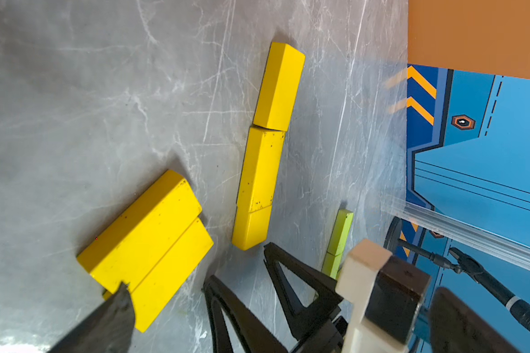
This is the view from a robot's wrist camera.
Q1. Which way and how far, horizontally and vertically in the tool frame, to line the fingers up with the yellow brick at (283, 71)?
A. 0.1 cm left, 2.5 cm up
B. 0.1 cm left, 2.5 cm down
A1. A

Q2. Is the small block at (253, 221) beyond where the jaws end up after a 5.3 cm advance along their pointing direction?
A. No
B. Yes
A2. B

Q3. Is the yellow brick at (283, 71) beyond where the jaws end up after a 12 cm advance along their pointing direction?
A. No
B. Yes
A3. B

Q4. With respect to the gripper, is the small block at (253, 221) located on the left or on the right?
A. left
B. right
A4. A

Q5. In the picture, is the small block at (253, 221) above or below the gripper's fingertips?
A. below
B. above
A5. B

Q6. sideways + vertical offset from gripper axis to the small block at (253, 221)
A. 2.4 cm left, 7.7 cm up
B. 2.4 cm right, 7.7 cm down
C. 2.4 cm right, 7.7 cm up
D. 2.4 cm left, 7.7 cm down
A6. D

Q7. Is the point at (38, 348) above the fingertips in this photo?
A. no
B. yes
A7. A

